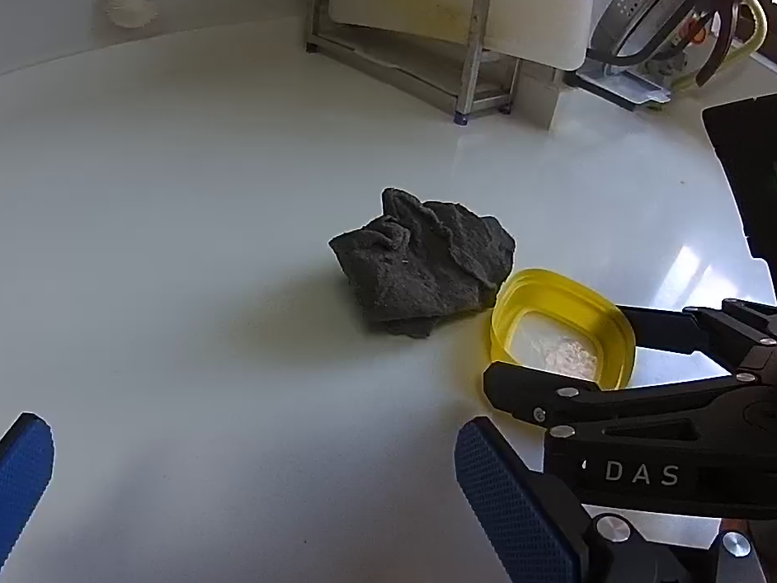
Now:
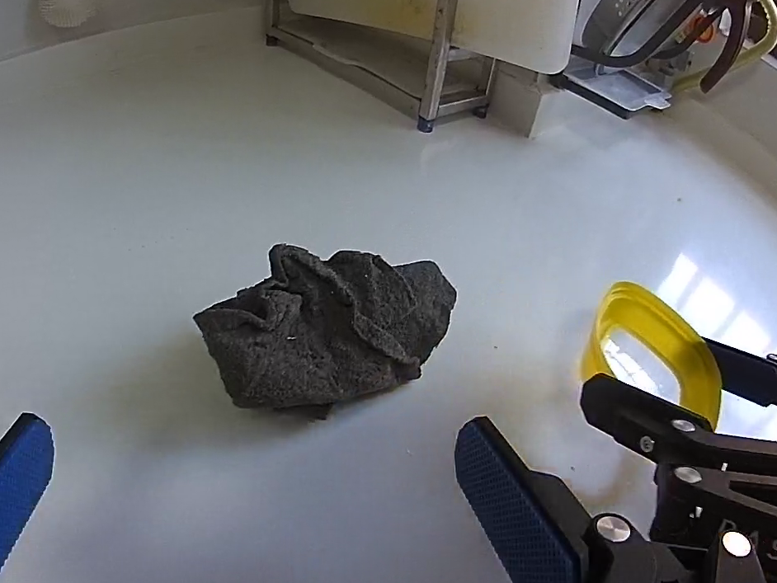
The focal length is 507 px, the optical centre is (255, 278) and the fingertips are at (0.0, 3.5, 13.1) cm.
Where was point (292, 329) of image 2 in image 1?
[405, 254]
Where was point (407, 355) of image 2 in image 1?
[489, 281]
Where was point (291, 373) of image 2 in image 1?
[409, 287]
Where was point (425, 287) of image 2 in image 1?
[492, 234]
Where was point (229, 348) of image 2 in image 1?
[366, 262]
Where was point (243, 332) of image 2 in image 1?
[375, 250]
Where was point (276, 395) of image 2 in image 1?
[401, 305]
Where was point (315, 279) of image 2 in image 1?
[419, 216]
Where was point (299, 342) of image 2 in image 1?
[411, 266]
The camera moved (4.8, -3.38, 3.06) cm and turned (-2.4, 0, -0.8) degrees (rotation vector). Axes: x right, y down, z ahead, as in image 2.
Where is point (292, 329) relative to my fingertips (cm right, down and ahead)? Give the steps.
Same point in image 1: (405, 254)
Lens distortion: small
Without the rotation = (405, 254) rotated by (2.4, 0, 0.8) degrees = (406, 235)
Parallax in x = 406 - 292 = 114 px
Pixels from centre = 406 - 255 = 151 px
Depth = (focal length * move right - pixels from centre * move ahead) / parallax = (507 * 4.8 - 151 * 3.06) / 114 = (2433.6 - 462.06) / 114 = 1971.54 / 114 = 17.3 cm
Right of the camera = (x - centre x) * depth / focal length = (292 - 255) * 17.3 / 507 = 1.3 cm
Down from the camera = (y - centre y) * depth / focal length = (329 - 278) * 17.3 / 507 = 1.7 cm
From the fingertips = (right, down, depth) - fingertips = (1.3, 1.7, 17.3) - (0.0, 3.5, 13.1) = (1.3, -1.8, 4.2) cm
Between the fingers? no
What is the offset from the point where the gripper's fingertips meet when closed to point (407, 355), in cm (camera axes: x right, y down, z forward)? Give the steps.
Same point in image 1: (489, 281)
Lens distortion: large, but it mostly cancels out here
Without the rotation = (489, 281) rotated by (2.4, 0, 0.8) degrees = (489, 263)
Parallax in y = 263 - 355 = -92 px
Pixels from centre = 263 - 278 = -15 px
Depth = (focal length * move down - pixels from centre * move ahead) / parallax = (507 * (-3.38) - (-15) * 3.06) / (-92) = (-1713.66 - (-45.9)) / (-92) = -1667.76 / (-92) = 18.1 cm
Right of the camera ~ 5.6 cm
Down from the camera ~ 2.9 cm
From the fingertips = (right, down, depth) - fingertips = (5.6, 2.9, 18.1) - (0.0, 3.5, 13.1) = (5.6, -0.6, 5.0) cm
Between the fingers? no
